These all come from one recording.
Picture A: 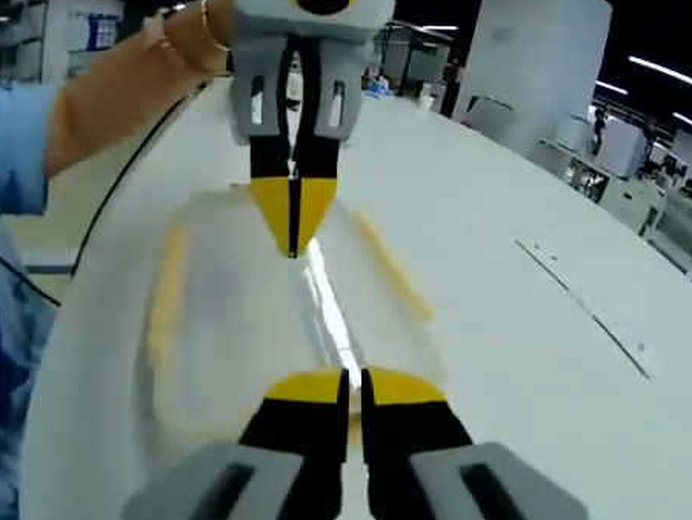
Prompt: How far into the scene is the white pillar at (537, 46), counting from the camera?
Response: 6.8 feet

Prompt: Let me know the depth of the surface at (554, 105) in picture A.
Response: 7.7 feet

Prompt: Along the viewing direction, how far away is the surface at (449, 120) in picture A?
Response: 4.5 feet

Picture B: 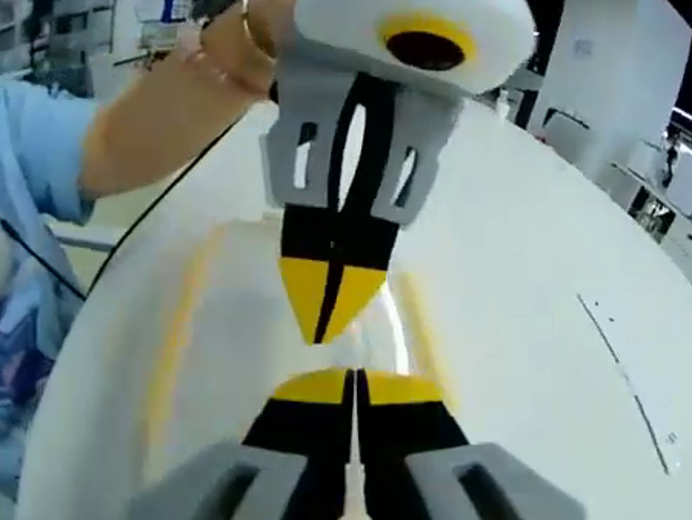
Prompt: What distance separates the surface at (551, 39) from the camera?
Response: 8.1 feet

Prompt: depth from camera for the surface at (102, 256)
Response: 1.5 feet

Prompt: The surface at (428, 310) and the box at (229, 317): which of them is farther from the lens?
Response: the surface at (428, 310)

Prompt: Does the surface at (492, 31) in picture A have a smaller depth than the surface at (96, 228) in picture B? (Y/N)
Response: N

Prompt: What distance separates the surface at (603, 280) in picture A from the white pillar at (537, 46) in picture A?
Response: 9.4 feet

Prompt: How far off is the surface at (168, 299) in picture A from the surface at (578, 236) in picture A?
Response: 2.2 feet

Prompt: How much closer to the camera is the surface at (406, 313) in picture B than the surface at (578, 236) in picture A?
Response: 0.8 feet

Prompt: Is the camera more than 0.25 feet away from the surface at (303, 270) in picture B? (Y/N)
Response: Y

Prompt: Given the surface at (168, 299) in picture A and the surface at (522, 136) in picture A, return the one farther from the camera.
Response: the surface at (522, 136) in picture A

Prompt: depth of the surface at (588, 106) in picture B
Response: 6.8 feet

